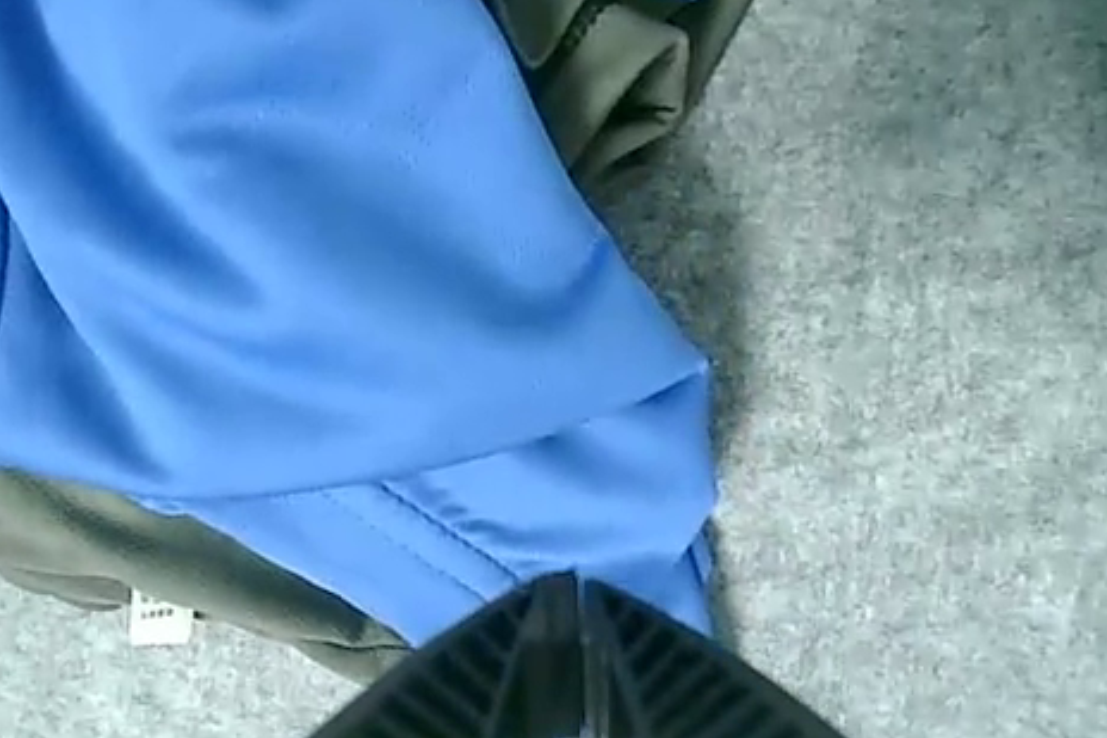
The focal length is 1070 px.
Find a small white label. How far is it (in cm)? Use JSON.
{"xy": [156, 622], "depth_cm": 24.5}
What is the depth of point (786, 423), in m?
0.236
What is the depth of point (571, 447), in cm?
19.4
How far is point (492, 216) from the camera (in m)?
0.173
